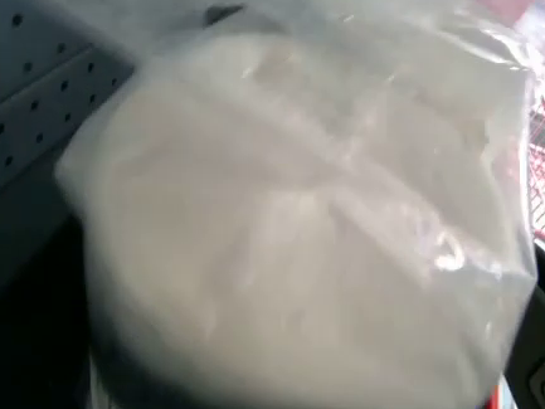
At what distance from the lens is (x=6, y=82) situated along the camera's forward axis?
20.5cm

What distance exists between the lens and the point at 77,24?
0.782 feet

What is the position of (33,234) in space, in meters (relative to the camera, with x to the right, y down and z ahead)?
(-0.133, 0.017, 0.224)

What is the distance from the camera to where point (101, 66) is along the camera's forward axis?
27.6 centimetres

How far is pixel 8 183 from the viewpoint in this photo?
23.5 cm

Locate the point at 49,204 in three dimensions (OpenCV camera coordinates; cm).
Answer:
(-13.1, 0.0, 23.8)

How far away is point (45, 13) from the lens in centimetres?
21.1

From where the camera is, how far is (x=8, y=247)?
21.4 centimetres

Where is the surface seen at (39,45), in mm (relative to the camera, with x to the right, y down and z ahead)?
(-123, -84, 215)

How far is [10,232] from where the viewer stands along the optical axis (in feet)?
0.719

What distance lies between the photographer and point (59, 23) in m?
0.224

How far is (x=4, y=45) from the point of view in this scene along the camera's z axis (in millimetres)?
194
